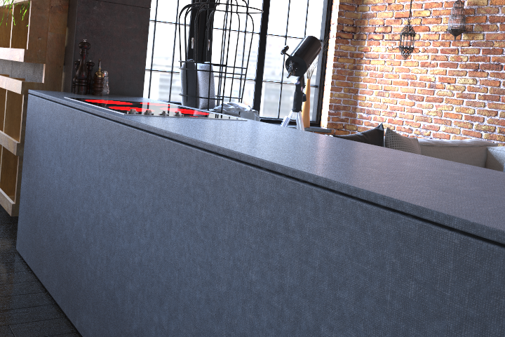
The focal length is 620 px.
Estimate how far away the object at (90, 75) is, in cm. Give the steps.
Edge pixels: (90, 60), (89, 94)
Real size ≈ 17.8 cm
Size in pixels = √((90 - 89)² + (94 - 60)²) = 34 px
Distance from the camera = focal length × real size / size in pixels = 620 × 17.8 / 34 = 324.6 cm
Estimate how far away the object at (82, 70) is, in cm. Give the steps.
Edge pixels: (84, 39), (82, 94)
Real size ≈ 28.2 cm
Size in pixels = √((84 - 82)² + (94 - 39)²) = 55 px
Distance from the camera = focal length × real size / size in pixels = 620 × 28.2 / 55 = 317.9 cm
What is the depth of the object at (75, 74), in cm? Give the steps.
Edge pixels: (75, 60), (76, 93)
Real size ≈ 17.1 cm
Size in pixels = √((76 - 75)² + (93 - 60)²) = 33 px
Distance from the camera = focal length × real size / size in pixels = 620 × 17.1 / 33 = 321.3 cm
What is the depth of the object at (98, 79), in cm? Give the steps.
Edge pixels: (100, 59), (98, 95)
Real size ≈ 18.6 cm
Size in pixels = √((100 - 98)² + (95 - 59)²) = 36 px
Distance from the camera = focal length × real size / size in pixels = 620 × 18.6 / 36 = 320.3 cm
